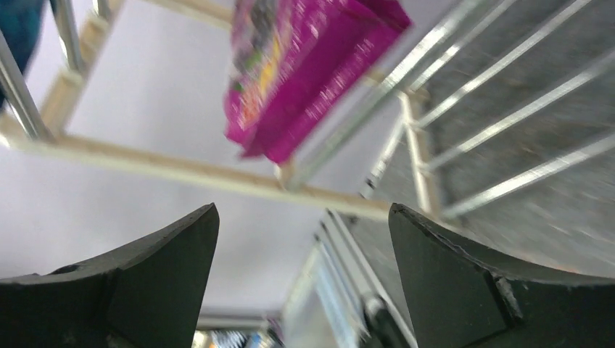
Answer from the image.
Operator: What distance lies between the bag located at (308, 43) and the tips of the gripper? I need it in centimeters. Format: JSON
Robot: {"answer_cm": 7.9}
